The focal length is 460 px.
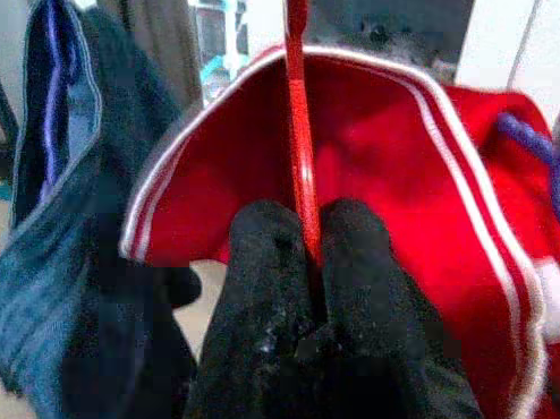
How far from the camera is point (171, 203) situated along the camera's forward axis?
142 millimetres

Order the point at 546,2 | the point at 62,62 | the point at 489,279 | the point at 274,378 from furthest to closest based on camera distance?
the point at 546,2, the point at 62,62, the point at 489,279, the point at 274,378

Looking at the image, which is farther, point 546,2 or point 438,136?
point 546,2

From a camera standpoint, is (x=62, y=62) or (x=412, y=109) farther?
(x=62, y=62)

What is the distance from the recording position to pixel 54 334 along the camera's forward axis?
6.85 inches

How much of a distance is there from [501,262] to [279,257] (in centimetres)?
7.2

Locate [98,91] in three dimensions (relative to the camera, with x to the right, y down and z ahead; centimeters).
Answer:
(-8.3, -5.5, 20.8)

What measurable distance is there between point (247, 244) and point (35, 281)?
0.444 ft

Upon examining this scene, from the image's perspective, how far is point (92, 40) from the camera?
0.223m

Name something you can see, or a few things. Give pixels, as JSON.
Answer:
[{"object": "red hanger", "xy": [298, 93]}]

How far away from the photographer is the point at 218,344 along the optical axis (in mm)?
62

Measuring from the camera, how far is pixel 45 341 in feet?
0.570

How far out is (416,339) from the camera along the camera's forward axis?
0.061 meters

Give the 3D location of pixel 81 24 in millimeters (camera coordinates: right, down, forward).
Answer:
(-100, -93, 225)

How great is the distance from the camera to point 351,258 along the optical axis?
72mm

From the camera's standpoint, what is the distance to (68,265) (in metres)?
0.183

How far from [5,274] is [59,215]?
0.093ft
